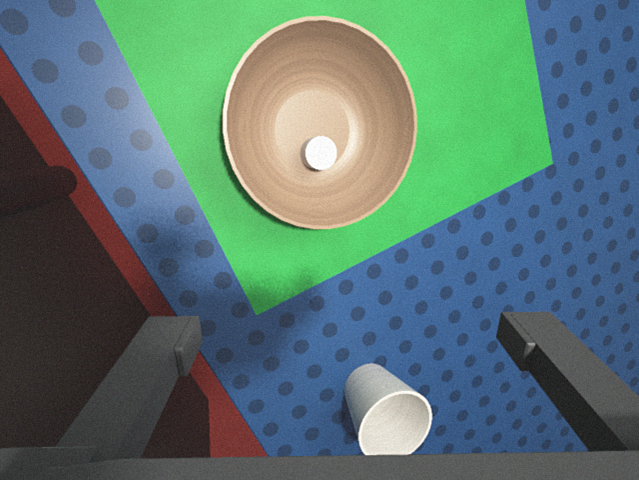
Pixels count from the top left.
my fingertips and the cylinder: how far apart? [inches] Just the number.
10.9
How far is it from the fingertips to point 297,207? [inches] Just the number.
10.4
From the fingertips, how far forward (along the gripper axis) is the bowl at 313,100? [inches] Just the number.
12.0
